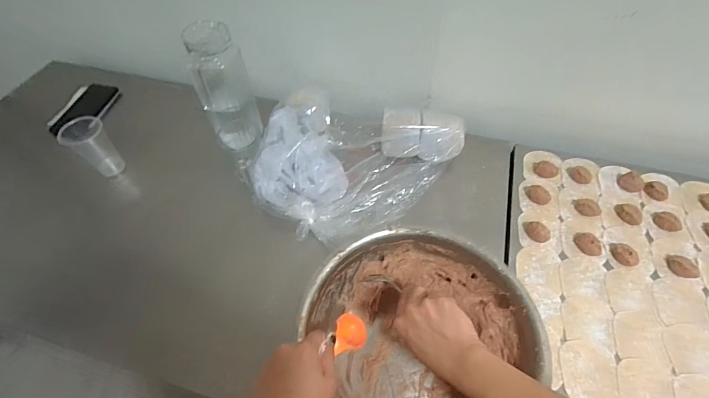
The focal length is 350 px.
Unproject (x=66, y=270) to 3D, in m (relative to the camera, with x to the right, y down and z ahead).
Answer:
(-1.414, 0.350, 1.737)

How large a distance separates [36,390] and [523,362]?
1938 millimetres

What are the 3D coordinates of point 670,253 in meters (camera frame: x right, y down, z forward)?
(0.522, 0.090, 0.585)

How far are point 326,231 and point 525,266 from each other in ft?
1.092

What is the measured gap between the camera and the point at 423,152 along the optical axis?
660 mm

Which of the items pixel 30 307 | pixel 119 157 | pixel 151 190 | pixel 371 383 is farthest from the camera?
pixel 30 307

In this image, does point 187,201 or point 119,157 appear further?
point 187,201

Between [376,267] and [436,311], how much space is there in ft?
0.508

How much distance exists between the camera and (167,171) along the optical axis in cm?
105.1

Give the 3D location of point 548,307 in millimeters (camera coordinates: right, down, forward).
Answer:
(298, 167, 544)

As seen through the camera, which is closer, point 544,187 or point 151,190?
point 544,187

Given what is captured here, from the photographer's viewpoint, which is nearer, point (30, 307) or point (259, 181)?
point (259, 181)

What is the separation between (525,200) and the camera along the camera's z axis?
655 millimetres

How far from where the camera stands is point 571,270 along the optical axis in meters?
0.580

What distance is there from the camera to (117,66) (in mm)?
1227

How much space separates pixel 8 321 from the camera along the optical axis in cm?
139.0

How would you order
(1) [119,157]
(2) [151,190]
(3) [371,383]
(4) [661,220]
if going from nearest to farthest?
(3) [371,383] → (4) [661,220] → (1) [119,157] → (2) [151,190]

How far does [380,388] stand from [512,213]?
1.243 ft

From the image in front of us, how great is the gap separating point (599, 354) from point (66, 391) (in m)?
2.053

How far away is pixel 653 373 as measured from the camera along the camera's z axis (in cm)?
48.6

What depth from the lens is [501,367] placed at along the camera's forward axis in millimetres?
337

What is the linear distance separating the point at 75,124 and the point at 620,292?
0.980m

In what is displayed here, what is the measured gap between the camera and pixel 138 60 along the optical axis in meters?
1.316
